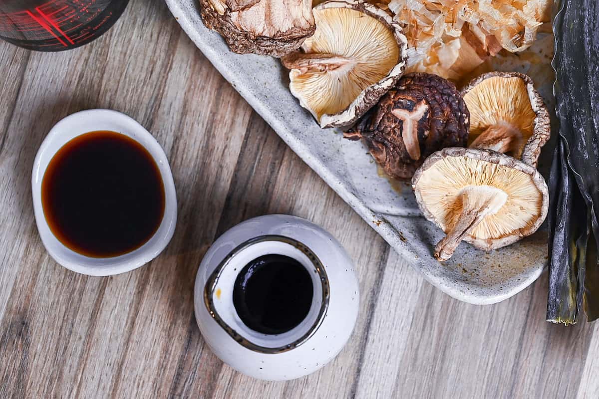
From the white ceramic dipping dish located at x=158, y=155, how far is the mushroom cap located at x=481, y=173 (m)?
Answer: distance from the white ceramic dipping dish located at x=158, y=155 to the mushroom cap located at x=481, y=173 is roughly 0.131 meters
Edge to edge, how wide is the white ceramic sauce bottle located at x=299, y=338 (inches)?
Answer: The breadth of the white ceramic sauce bottle located at x=299, y=338 is about 2.4 inches.
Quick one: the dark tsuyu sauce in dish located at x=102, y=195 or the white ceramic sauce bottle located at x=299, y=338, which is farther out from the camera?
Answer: Out of the white ceramic sauce bottle located at x=299, y=338 and the dark tsuyu sauce in dish located at x=102, y=195, the one further from the camera is the dark tsuyu sauce in dish.
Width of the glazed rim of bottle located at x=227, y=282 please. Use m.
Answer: The breadth of the glazed rim of bottle located at x=227, y=282 is about 0.046 meters.
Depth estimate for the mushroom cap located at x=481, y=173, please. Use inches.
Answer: The distance between the lens and the mushroom cap located at x=481, y=173 is 11.9 inches.
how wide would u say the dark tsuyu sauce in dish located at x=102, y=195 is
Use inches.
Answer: To fit around the dark tsuyu sauce in dish located at x=102, y=195, the fingers should spread 2.0 inches.
